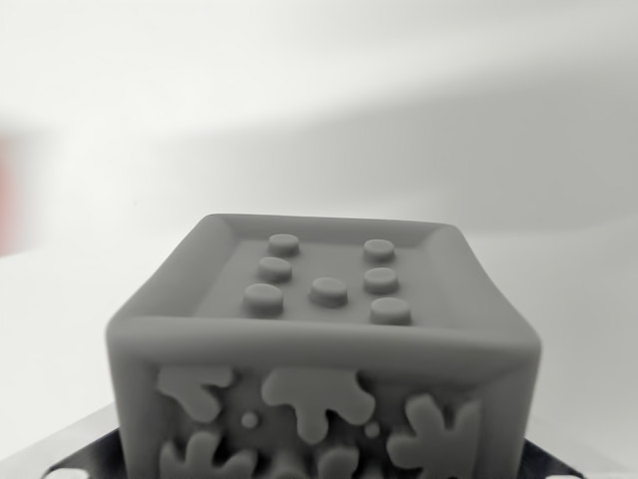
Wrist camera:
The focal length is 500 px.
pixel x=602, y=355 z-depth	9.6 inches
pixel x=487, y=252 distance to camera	9.0 inches
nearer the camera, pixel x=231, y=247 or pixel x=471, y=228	Pixel x=231, y=247
